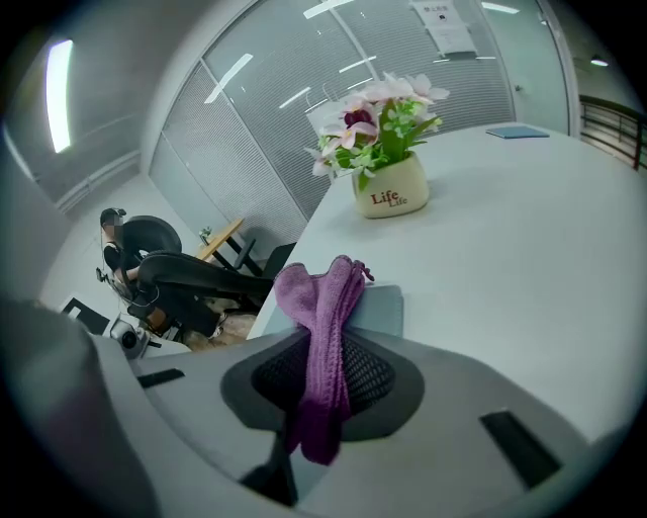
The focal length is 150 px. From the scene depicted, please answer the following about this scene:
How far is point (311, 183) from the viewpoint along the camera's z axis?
1396 mm

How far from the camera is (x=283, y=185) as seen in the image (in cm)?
144.8

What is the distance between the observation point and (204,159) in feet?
4.46

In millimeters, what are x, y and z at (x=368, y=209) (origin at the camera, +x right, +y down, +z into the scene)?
(72, -73, 244)

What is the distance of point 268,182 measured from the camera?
144.9 centimetres

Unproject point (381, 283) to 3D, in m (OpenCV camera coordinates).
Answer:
(0.060, 0.032, 0.155)

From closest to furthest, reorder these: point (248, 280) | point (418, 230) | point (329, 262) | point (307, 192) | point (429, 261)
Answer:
point (429, 261) < point (418, 230) < point (329, 262) < point (248, 280) < point (307, 192)

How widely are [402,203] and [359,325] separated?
18.4 cm

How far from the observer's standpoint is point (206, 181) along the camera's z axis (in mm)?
1560

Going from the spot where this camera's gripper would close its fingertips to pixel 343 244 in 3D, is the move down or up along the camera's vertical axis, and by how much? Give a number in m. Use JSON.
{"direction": "up", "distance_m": 0.069}

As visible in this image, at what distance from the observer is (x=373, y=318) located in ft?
0.40

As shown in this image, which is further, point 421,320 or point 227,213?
point 227,213

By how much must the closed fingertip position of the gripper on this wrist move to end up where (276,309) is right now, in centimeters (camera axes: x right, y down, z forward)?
(-5.6, 1.9, 8.1)

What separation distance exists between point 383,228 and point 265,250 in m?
2.15

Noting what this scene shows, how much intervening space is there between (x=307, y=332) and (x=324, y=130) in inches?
9.03

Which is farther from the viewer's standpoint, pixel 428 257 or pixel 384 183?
pixel 384 183

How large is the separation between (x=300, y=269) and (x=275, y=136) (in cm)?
152.1

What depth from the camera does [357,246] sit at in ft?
0.72

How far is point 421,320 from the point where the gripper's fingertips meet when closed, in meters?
0.09

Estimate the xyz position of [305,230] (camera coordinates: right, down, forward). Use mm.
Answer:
(-46, -57, 358)

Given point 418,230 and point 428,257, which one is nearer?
point 428,257

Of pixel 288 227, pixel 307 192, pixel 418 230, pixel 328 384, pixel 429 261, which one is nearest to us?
pixel 328 384

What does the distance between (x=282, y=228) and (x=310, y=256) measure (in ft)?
5.44

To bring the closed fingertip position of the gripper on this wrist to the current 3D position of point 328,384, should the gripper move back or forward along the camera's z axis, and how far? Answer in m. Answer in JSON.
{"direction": "back", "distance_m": 0.024}

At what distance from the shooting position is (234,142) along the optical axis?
1199 mm

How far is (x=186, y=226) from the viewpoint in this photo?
2243 mm

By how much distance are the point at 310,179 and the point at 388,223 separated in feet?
4.41
